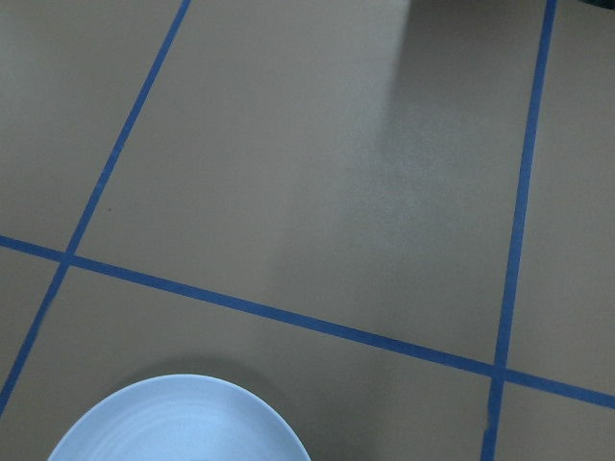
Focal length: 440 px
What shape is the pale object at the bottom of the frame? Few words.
Round, with a curved rim
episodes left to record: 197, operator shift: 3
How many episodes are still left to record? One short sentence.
There are 197 episodes left to record.
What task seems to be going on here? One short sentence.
It's not clear from this view, since no action is visible.
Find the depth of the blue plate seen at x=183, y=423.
14.2 inches.
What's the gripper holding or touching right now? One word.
Nothing
